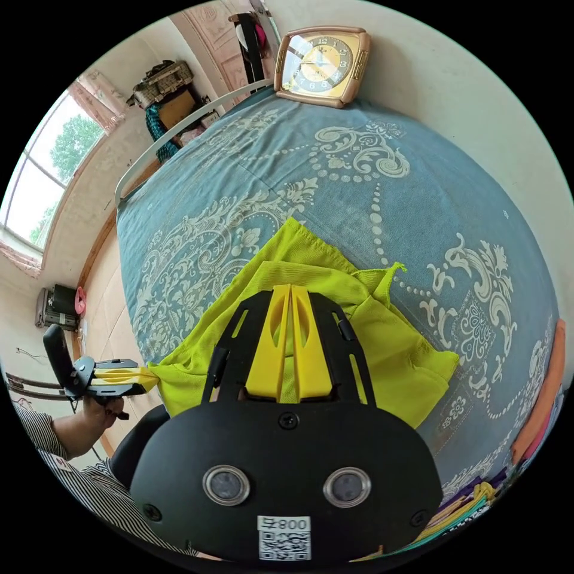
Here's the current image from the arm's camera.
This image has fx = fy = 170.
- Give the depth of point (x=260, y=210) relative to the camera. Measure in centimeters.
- I'd estimate 32.2 cm.
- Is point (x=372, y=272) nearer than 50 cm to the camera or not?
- Yes
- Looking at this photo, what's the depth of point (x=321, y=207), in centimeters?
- Point (x=321, y=207) sits about 29.6 cm away.
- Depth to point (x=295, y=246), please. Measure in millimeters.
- Maybe 267 mm.
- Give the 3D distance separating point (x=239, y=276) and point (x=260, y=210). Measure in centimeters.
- About 15.0 cm, straight-line.
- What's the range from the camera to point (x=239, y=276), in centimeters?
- Around 27.8 cm.
